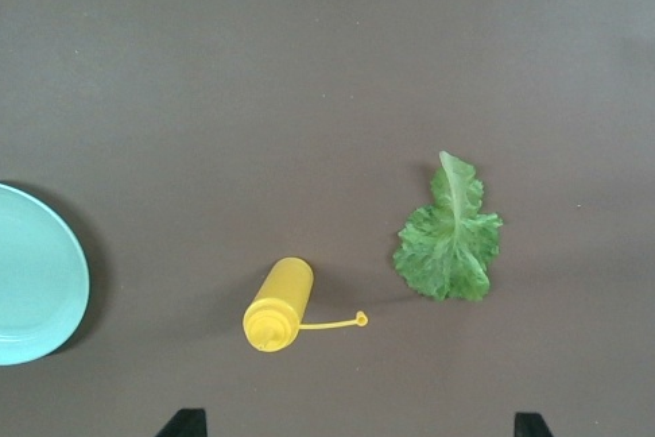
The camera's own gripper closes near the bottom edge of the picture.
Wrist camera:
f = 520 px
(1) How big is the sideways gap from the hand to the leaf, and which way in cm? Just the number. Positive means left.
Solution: -6.5
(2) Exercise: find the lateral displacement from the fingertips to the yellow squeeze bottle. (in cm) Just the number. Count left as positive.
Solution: +8.8
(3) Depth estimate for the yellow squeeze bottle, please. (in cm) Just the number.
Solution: 42.7
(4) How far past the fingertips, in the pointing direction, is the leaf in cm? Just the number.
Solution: 40.9
